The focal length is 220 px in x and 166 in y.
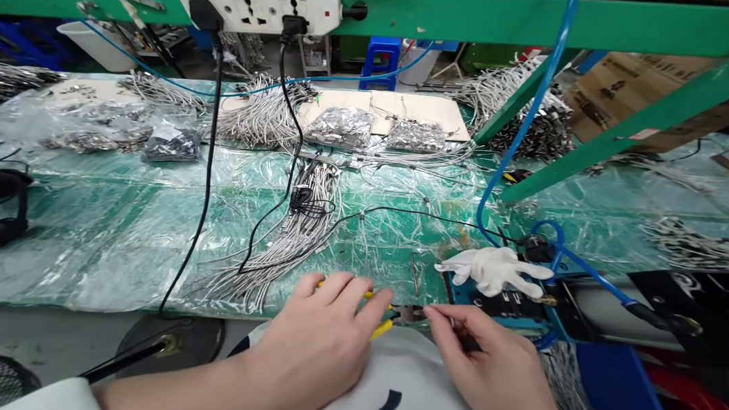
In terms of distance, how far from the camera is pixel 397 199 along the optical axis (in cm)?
64.9

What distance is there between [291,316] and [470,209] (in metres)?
0.612

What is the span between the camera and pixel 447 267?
455 millimetres

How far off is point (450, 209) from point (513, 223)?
0.181 meters

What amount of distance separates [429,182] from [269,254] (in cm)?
53.8

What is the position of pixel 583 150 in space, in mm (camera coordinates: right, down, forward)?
(444, -149, 463)

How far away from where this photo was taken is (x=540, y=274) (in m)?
0.324

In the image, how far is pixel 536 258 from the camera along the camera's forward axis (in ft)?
1.249

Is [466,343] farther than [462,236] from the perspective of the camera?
No

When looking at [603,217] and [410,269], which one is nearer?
[410,269]

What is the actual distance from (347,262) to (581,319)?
1.271 feet

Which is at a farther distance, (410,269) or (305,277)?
(410,269)

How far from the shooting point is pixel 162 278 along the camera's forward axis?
48.0 cm

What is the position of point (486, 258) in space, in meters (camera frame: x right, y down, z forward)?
(0.216, 0.125, 0.408)

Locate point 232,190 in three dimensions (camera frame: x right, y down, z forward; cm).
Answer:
(-39.9, -5.7, 62.5)

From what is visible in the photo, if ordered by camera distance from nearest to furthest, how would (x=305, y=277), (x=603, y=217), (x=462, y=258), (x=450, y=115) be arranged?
1. (x=305, y=277)
2. (x=462, y=258)
3. (x=603, y=217)
4. (x=450, y=115)

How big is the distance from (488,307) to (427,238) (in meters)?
0.217

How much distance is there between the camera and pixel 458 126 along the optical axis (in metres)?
0.881

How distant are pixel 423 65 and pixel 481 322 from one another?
2.829 meters

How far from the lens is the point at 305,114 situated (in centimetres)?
83.7

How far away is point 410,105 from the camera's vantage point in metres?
0.928

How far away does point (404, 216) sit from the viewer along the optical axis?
0.622 metres

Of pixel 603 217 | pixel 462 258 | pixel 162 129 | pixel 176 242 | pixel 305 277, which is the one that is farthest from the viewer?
pixel 603 217
